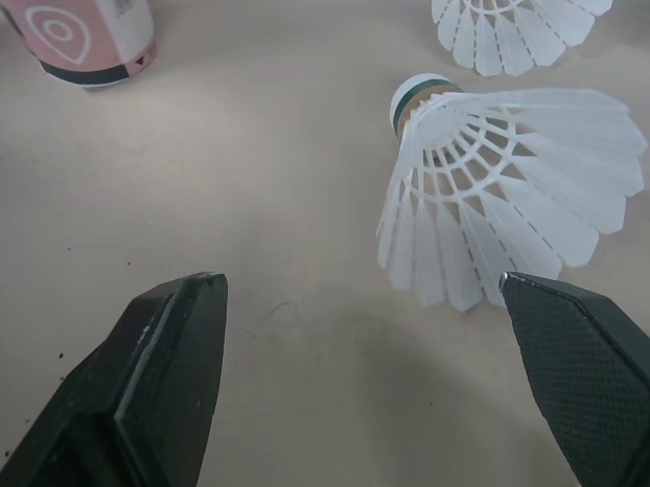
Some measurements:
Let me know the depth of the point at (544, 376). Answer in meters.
About 0.081 m from the camera.

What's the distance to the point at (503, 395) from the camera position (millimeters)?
Close to 101 mm.

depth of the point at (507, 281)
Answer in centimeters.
9.7 cm.

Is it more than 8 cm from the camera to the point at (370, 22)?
Yes.

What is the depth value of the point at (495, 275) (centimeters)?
It's roughly 12.3 cm from the lens.

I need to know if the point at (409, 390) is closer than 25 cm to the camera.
Yes.

